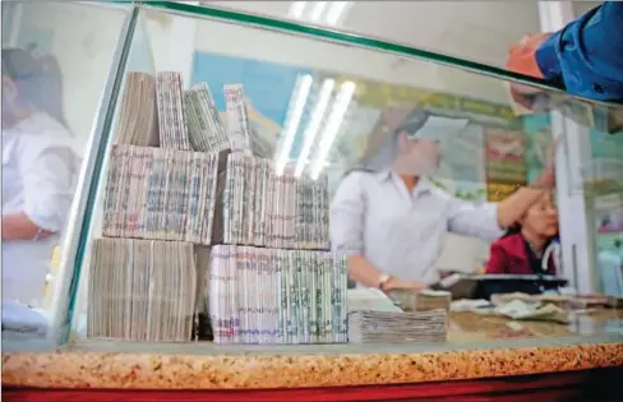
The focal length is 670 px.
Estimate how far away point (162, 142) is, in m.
0.559
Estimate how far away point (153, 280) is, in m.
0.532
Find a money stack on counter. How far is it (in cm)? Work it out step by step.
Position in the image: (201, 216)
Edges: (121, 104), (295, 341)
Span in the image = sqrt((295 - 121)^2 + (341 - 104)^2) = 294 px
True span: about 23.9 cm
Depth = focal length * true span / span in the image = 670 * 23.9 / 294 = 54.5 cm
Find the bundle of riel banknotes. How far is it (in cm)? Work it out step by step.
Position in the image: (277, 295)
Edges: (210, 290), (346, 301)
Span in the image = sqrt((346 - 210)^2 + (301 - 290)^2) = 136 px
True span: about 11.0 cm
Depth = focal length * true span / span in the image = 670 * 11.0 / 136 = 54.2 cm
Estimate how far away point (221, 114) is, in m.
0.579
